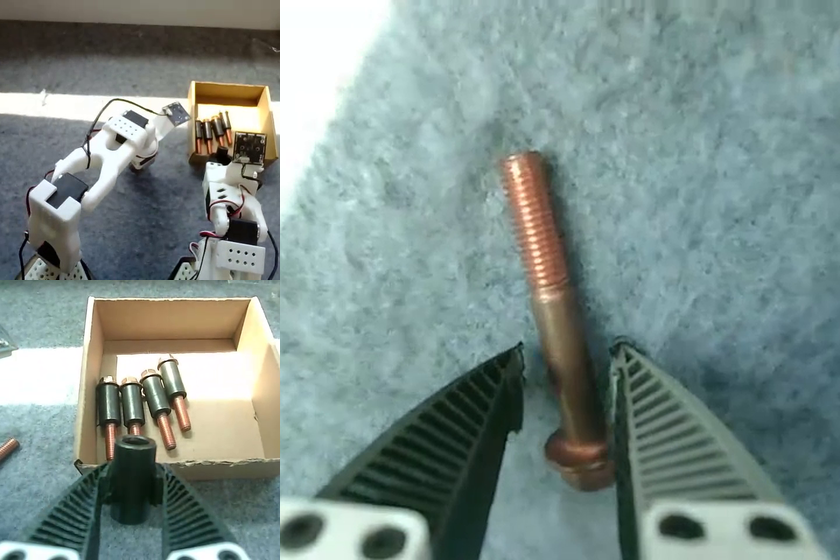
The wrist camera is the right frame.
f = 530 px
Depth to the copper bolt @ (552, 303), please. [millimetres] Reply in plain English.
The copper bolt @ (552, 303) is at a depth of 113 mm.
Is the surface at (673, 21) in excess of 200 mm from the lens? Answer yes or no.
no
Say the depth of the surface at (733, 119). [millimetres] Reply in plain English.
The camera is separated from the surface at (733, 119) by 104 mm.
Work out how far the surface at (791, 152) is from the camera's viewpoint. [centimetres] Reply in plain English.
The surface at (791, 152) is at a depth of 10.5 cm.
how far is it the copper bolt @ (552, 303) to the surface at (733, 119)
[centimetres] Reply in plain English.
The Euclidean distance from the copper bolt @ (552, 303) to the surface at (733, 119) measures 5.1 cm.
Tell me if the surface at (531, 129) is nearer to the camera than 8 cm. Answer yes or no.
no
